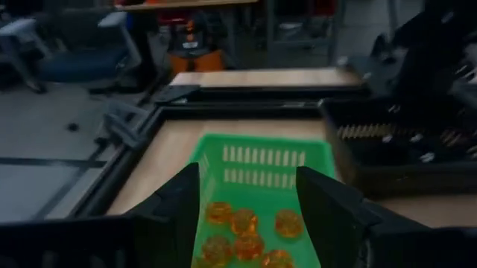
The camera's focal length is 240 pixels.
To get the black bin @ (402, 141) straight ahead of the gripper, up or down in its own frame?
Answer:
Down.
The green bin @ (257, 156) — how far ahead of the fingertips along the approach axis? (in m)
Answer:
~0.108 meters.
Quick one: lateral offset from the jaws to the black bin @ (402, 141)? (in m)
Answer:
Right 0.171 meters.
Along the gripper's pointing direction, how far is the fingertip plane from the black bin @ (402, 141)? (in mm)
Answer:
~153 millimeters.
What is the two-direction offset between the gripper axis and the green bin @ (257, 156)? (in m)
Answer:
Right 0.006 meters, then down 0.039 meters.
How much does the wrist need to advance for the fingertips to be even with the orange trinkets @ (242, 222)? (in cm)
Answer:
~6.9 centimeters.
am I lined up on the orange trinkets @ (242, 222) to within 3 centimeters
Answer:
No.
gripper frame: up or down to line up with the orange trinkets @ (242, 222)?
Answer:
Down.
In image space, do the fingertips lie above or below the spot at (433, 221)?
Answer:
Above.
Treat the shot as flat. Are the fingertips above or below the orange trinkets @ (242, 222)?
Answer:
Above.
